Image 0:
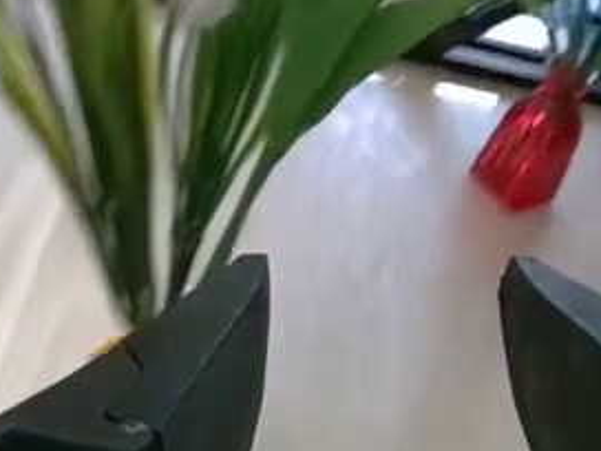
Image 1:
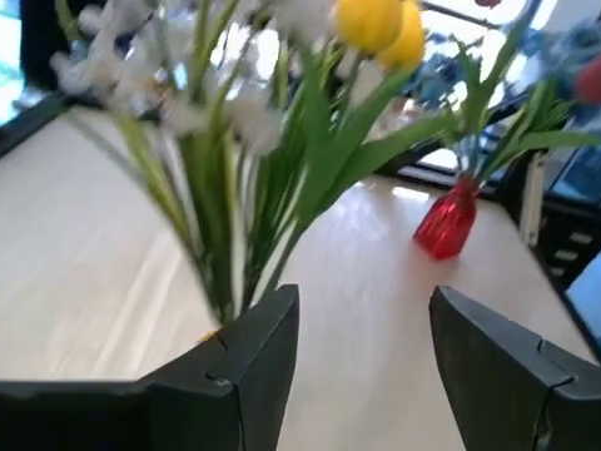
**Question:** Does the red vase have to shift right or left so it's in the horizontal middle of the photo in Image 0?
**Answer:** left

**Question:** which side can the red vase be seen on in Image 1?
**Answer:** right

